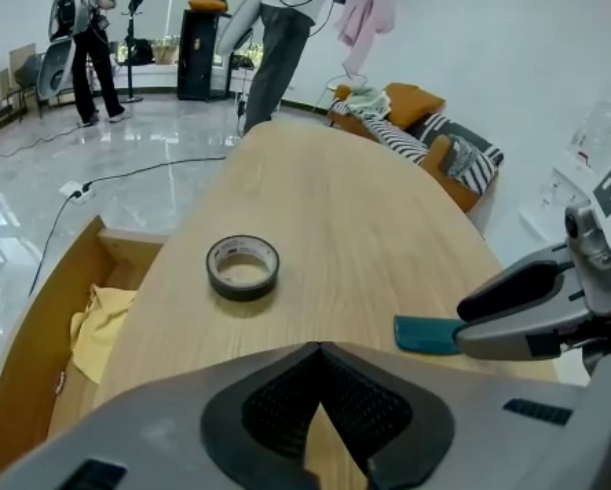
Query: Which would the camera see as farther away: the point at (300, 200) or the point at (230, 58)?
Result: point at (230, 58)
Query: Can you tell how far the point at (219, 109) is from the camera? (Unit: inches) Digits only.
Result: 74.9
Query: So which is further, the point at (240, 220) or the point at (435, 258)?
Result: point at (435, 258)
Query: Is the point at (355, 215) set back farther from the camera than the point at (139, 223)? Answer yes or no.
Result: no
